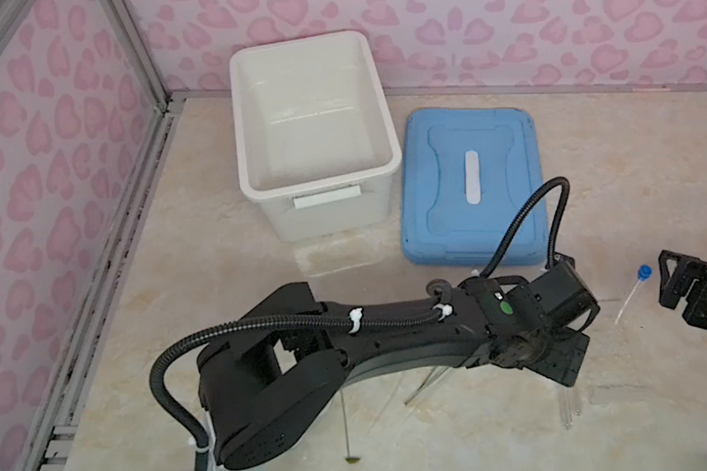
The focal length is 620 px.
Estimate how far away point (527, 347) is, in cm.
63.5
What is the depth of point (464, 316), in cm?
58.5
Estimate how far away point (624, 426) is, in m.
0.833
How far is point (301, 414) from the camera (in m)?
0.470
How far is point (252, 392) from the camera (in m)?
0.481
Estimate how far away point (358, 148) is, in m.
1.140
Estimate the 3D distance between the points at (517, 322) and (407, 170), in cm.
51.0
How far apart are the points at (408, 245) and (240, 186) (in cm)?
28.4
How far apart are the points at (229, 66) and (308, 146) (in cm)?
20.5
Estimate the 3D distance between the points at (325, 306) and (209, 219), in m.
0.619
